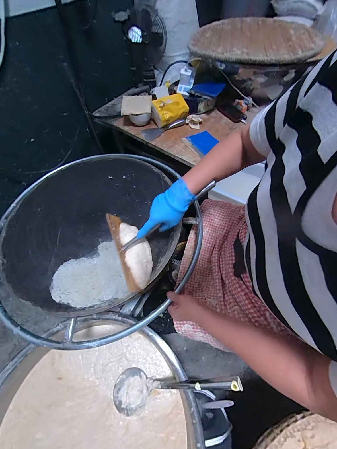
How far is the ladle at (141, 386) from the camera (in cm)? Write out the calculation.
Edges: (114, 405), (240, 378)
True span ~ 36.7 cm
Span in pixels = sqrt((240 - 114)**2 + (405 - 378)**2) = 129 px
Focal length ~ 160 px
Distance from the camera = focal length * true span / span in pixels = 160 * 36.7 / 129 = 45.5 cm
